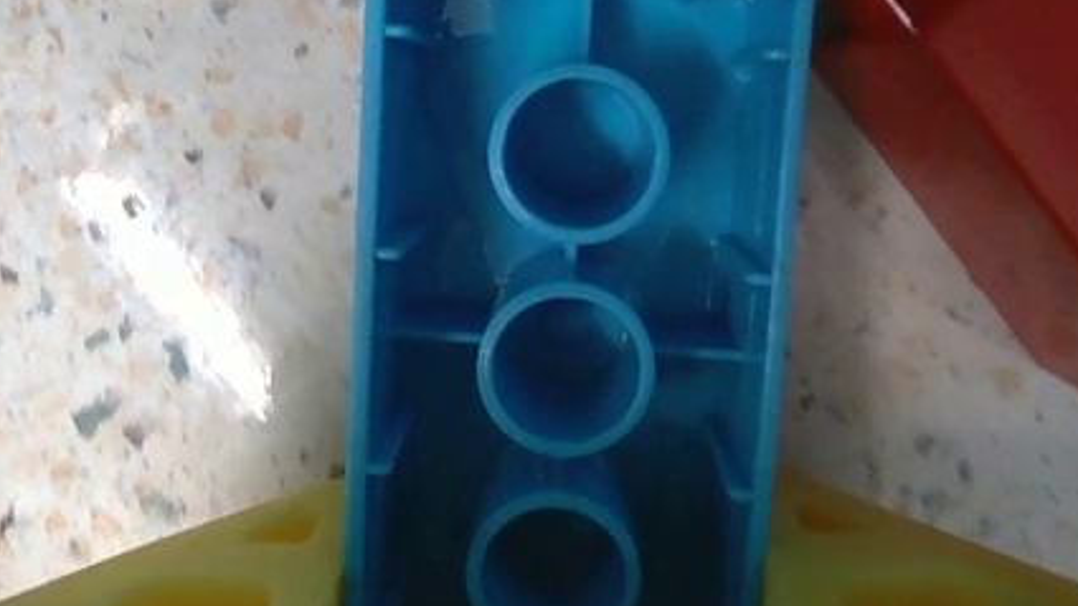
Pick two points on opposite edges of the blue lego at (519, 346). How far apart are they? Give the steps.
Real span ≈ 3.1 cm
Edge pixels: (355, 338), (781, 359)
Apparent span = √((781 - 355)² + (359 - 338)²) = 427 px
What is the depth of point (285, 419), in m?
0.095
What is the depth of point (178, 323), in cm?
9.6
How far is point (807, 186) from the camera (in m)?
0.094
